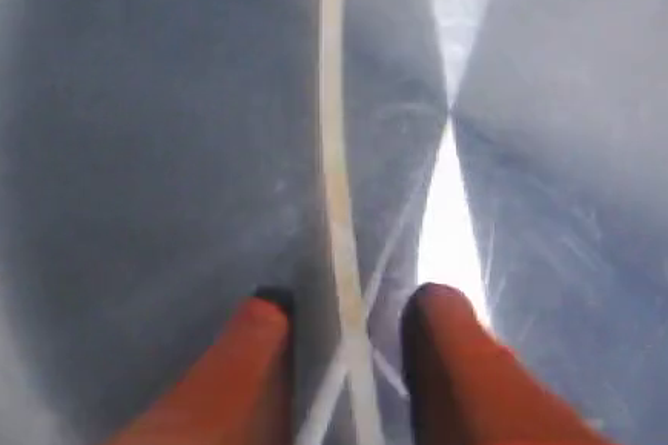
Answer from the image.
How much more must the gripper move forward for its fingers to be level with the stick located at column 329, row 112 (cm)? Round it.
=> Approx. 7 centimeters.
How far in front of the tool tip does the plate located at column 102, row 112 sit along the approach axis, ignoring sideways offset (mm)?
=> Approx. 70 millimeters.
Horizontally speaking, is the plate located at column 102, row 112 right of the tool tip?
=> No.
